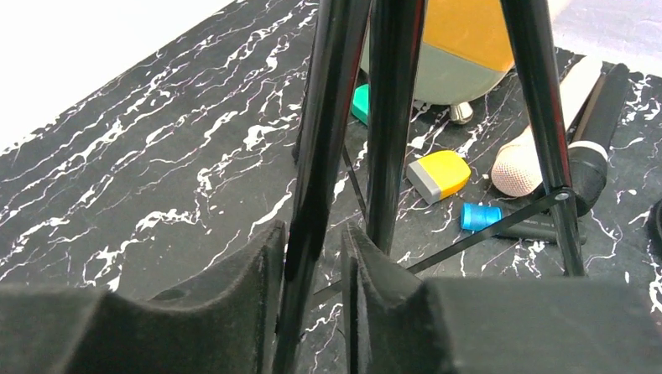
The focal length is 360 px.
Input: Where along the depth axis is the point at x=415, y=190, counting from the camera? Tell me briefly.
Output: About 0.369 m from the camera.
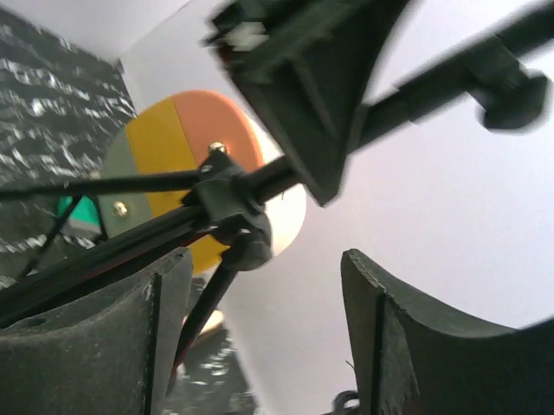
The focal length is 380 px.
Input: Where along the depth axis is the point at x=396, y=356, counting from the camera? Tell me briefly.
Output: About 0.079 m from the camera.
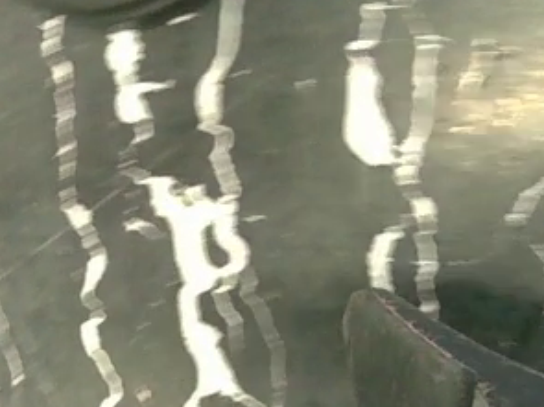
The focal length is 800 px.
Input: Where along the depth axis is the point at x=187, y=8, counting from the camera? Tell me briefly.
Output: About 0.220 m from the camera.
